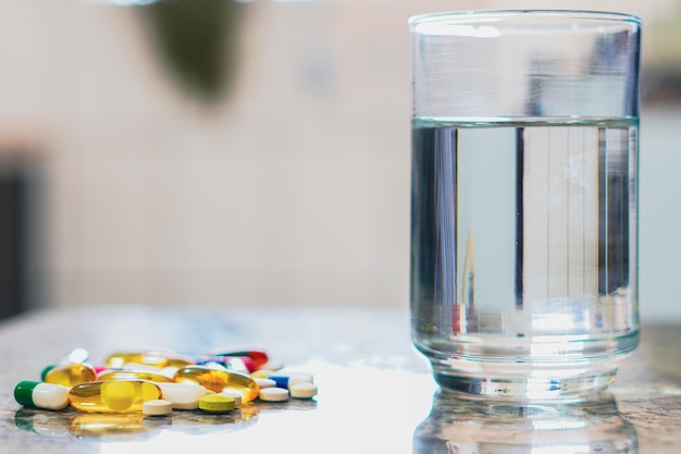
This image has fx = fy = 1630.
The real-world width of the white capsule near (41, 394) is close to 0.7cm.
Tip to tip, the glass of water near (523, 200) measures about 10.7cm.
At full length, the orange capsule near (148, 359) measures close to 2.7cm.
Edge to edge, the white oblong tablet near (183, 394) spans 0.7cm.
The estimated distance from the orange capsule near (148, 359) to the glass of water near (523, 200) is 13.3cm.
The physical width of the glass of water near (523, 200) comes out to 6.2cm.
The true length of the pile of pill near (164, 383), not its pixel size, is 8.5cm.
